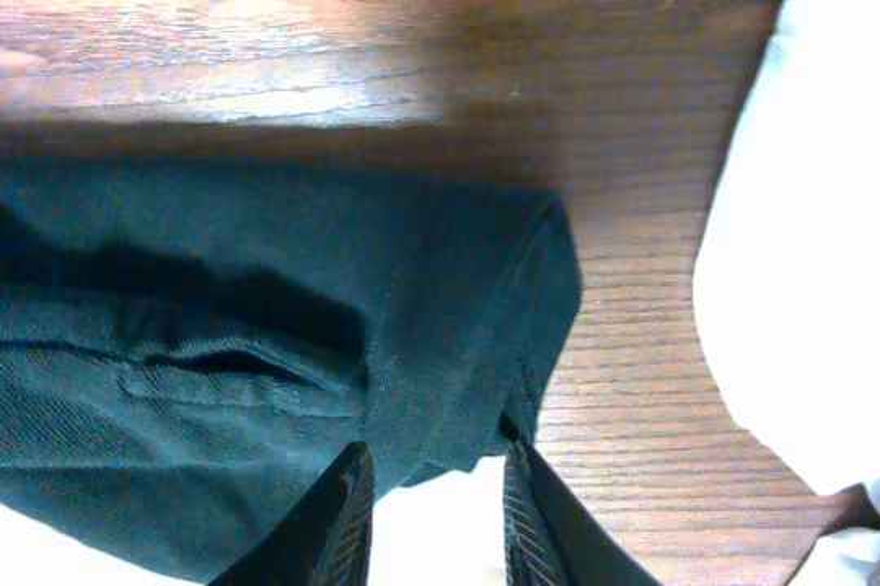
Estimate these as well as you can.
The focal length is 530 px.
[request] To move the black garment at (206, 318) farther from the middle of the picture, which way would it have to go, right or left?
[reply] Left
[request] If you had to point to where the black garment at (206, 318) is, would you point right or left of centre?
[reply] Left
